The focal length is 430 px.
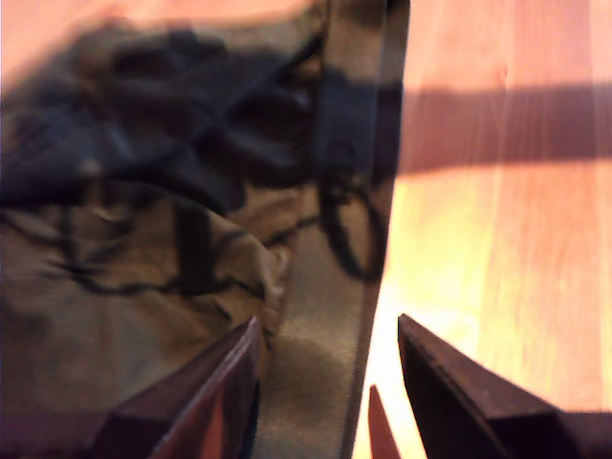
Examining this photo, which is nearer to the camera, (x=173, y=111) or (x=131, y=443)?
(x=131, y=443)

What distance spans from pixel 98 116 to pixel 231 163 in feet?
0.250

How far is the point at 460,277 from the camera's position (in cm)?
19.0

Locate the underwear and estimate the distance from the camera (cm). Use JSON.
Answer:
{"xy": [144, 239], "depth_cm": 19.2}

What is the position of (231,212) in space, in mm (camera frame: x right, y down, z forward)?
(-40, -12, 203)

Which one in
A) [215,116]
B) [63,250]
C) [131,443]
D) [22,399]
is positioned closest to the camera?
[131,443]

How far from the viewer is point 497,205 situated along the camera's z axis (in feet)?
0.682

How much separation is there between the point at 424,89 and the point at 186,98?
0.132 m

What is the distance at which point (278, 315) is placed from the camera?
6.89 inches

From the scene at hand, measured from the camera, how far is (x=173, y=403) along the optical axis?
0.083m

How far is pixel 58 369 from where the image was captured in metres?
0.160

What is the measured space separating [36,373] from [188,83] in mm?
159

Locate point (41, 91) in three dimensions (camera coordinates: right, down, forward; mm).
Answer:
(-159, -85, 250)

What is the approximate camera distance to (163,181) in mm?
208

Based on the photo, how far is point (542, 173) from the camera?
216 millimetres

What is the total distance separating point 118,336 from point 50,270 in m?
0.042

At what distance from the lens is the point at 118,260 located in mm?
188

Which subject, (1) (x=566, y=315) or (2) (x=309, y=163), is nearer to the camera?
(1) (x=566, y=315)
